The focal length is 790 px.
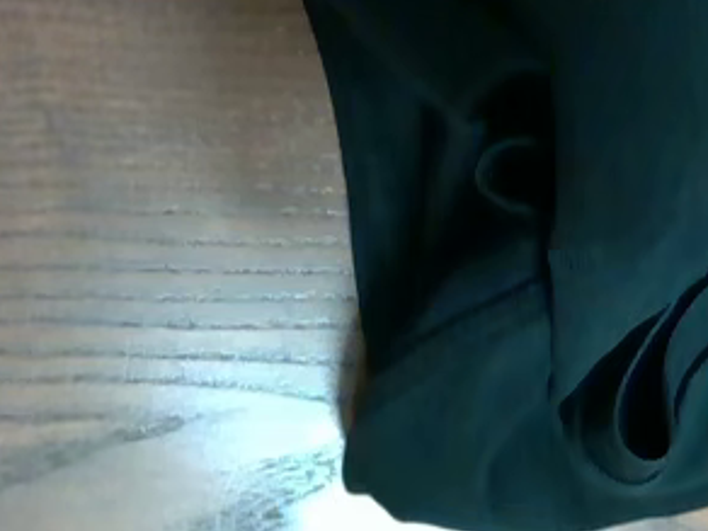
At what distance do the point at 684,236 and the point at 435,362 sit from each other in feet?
0.193

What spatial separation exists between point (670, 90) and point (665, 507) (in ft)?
0.387

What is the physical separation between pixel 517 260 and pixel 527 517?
0.223 ft

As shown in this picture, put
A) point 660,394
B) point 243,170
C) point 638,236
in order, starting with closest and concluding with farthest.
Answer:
point 638,236 → point 660,394 → point 243,170

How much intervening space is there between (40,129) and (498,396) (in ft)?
0.400

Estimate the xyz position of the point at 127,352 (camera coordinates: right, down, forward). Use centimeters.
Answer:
(-5.6, 2.2, 20.4)

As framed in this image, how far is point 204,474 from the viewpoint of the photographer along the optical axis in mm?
210

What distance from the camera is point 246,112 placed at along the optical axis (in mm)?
194

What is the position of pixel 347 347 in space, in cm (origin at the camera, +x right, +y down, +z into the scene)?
(-0.1, 2.2, 20.6)

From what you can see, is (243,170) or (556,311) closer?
(556,311)

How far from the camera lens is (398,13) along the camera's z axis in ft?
0.545

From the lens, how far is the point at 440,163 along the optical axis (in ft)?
0.578

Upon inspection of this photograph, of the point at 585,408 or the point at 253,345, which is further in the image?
the point at 253,345

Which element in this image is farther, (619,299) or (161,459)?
(161,459)

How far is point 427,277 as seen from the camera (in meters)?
0.179

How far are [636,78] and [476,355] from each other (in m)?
0.064

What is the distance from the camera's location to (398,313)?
0.193 m

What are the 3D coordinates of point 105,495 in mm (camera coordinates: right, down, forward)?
(-64, 61, 210)

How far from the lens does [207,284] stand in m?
0.201

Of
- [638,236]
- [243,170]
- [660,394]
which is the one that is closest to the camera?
[638,236]

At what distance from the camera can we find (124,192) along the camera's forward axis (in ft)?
0.645

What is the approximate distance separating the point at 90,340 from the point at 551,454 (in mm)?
116

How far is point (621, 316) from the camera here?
16.2 centimetres
